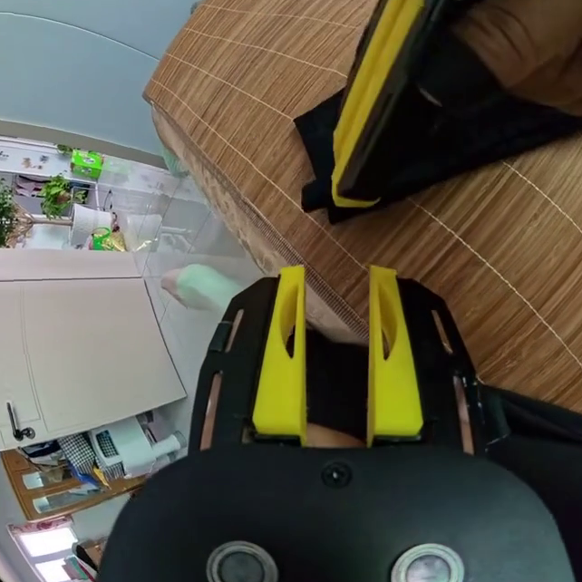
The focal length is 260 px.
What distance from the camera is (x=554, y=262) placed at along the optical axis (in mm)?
141

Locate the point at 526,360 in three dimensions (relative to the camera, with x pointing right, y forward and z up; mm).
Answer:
(209, 164, -69)

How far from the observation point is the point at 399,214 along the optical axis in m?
0.223

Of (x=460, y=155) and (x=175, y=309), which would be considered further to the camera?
(x=175, y=309)

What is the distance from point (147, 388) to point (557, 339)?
6.801ft

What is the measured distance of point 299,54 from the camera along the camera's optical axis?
0.275m

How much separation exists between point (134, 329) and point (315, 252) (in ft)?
6.625

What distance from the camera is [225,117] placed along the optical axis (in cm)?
36.2

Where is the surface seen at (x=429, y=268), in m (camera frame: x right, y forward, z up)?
(0.126, 0.212, 0.019)

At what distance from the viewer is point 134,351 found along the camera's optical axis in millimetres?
1732

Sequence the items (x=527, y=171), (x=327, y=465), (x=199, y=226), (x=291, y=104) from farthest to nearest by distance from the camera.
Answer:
(x=199, y=226)
(x=291, y=104)
(x=527, y=171)
(x=327, y=465)

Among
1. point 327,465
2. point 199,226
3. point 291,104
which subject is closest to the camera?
point 327,465

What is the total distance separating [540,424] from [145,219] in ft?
9.171

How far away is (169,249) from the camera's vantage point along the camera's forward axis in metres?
1.926

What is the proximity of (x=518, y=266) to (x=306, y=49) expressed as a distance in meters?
0.391

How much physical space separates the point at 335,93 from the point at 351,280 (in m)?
0.225

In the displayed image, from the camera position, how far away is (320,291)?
283mm

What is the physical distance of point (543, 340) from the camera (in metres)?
0.153

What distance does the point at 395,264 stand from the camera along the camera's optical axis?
23.0cm

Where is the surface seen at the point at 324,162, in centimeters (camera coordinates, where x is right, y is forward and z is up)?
(3.2, 25.0, 13.6)

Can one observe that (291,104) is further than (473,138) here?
Yes

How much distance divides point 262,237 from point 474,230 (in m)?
0.248

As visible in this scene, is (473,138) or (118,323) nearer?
(473,138)
